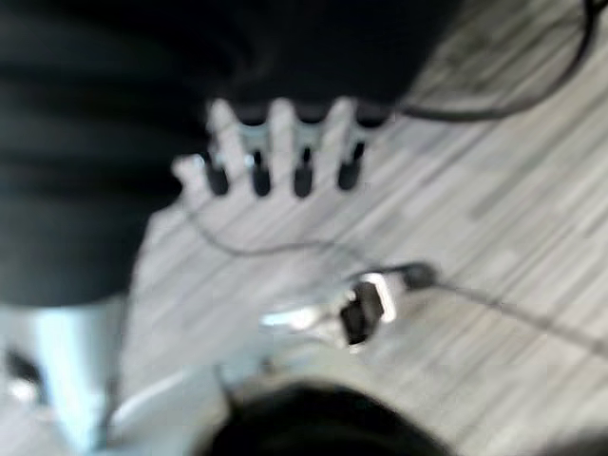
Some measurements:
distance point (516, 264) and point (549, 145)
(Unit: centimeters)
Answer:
Point (516, 264) and point (549, 145) sit about 25.5 cm from each other.
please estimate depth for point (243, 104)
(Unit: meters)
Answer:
Looking through the camera, point (243, 104) is about 0.109 m away.
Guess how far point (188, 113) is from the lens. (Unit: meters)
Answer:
From the lens, point (188, 113) is about 0.128 m away.
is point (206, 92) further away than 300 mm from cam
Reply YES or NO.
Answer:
NO
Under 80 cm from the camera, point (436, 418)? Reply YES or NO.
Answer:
YES
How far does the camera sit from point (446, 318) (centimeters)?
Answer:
In this image, the depth of point (446, 318) is roughly 60.2 cm.
